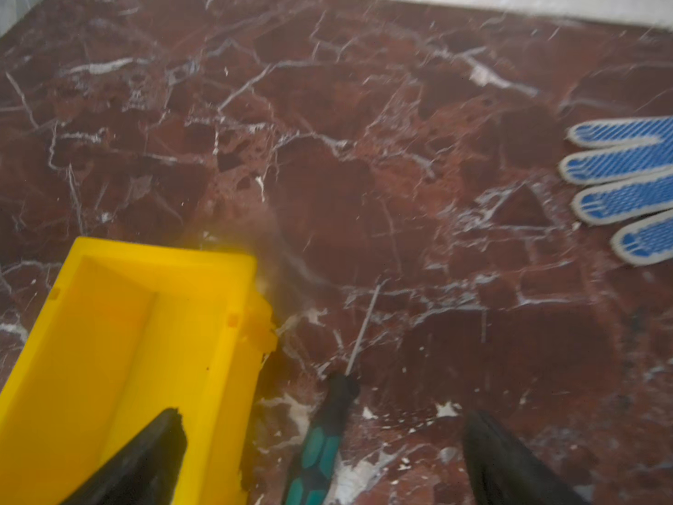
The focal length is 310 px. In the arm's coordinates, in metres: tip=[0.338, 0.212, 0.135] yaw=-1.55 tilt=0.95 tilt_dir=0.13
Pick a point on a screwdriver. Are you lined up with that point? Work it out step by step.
Screwdriver: at (315, 455)
Going straight down, the gripper lands at: (351, 421)
Gap right in the picture ≈ -0.020 m
Gap up in the picture ≈ -0.017 m
Picture right, in the arm's axes = (cos(yaw), sin(yaw)) = (cos(-1.55), sin(-1.55)) = (0.021, -1.000)
Picture up, in the arm's axes = (-sin(yaw), cos(yaw)) = (1.000, 0.021)
Move = gap right × picture right + gap up × picture up = -0.020 × (0.021, -1.000) + (-0.017) × (1.000, 0.021) = (-0.017, 0.020) m
Goal = tip + move = (0.338, 0.212) + (-0.017, 0.020) = (0.321, 0.232) m
Distance to move = √((-0.017)² + 0.020²) = 0.026 m
Lined up (within 0.02 m)? 0.026 ≥ 0.02, so no
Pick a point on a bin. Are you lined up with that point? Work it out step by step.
Bin: at (118, 364)
Going straight down, the gripper lands at: (351, 421)
Gap right in the picture ≈ -0.169 m
Gap up in the picture ≈ 0.033 m
Picture right, in the arm's axes = (cos(yaw), sin(yaw)) = (cos(-1.55), sin(-1.55)) = (0.021, -1.000)
Picture up, in the arm's axes = (-sin(yaw), cos(yaw)) = (1.000, 0.021)
Move = gap right × picture right + gap up × picture up = -0.169 × (0.021, -1.000) + 0.033 × (1.000, 0.021) = (0.029, 0.170) m
Goal = tip + move = (0.338, 0.212) + (0.029, 0.170) = (0.367, 0.382) m
Distance to move = √(0.029² + 0.170²) = 0.172 m
Lined up (within 0.02 m)? 0.172 ≥ 0.02, so no
